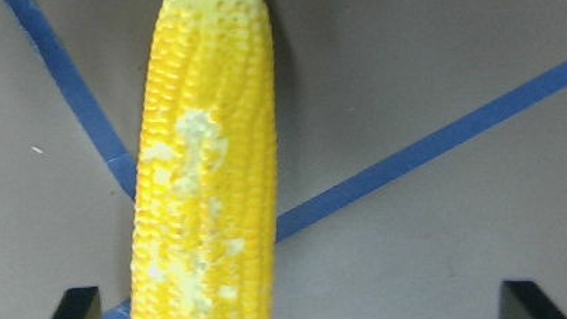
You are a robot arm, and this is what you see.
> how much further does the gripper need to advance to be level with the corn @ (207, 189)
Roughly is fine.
That'd be 5 centimeters.
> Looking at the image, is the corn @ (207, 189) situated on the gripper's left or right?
Left, that's it.
